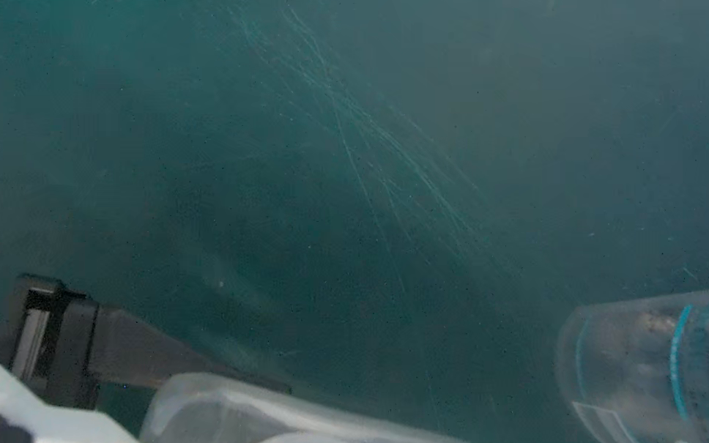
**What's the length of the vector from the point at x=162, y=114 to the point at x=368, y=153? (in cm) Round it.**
roughly 12 cm

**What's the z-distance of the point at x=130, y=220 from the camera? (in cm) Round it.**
Around 26 cm.

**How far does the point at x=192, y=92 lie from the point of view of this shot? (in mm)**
Somewhere near 277 mm.

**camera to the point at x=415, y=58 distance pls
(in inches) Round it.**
Close to 12 in.

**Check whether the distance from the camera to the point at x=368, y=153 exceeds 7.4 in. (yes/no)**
yes

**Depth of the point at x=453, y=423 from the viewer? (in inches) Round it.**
The camera is 10 in from the point at x=453, y=423.

